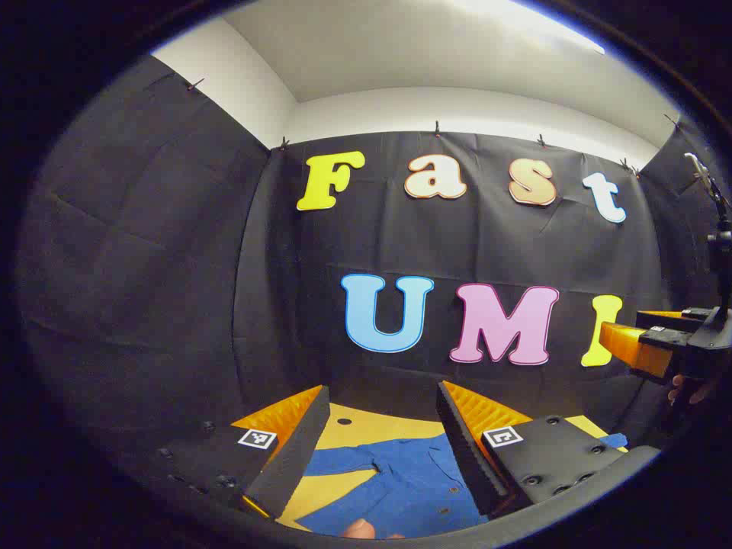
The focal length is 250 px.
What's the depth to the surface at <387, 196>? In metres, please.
0.900 m.

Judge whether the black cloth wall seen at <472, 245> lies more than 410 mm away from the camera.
Yes.

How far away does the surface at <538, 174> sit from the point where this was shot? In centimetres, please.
69.9 cm.

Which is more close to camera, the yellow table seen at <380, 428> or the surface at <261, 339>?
The yellow table seen at <380, 428>.

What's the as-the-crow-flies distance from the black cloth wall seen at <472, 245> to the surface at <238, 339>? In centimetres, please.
101.2 cm.

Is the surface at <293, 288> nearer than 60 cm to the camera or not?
No.

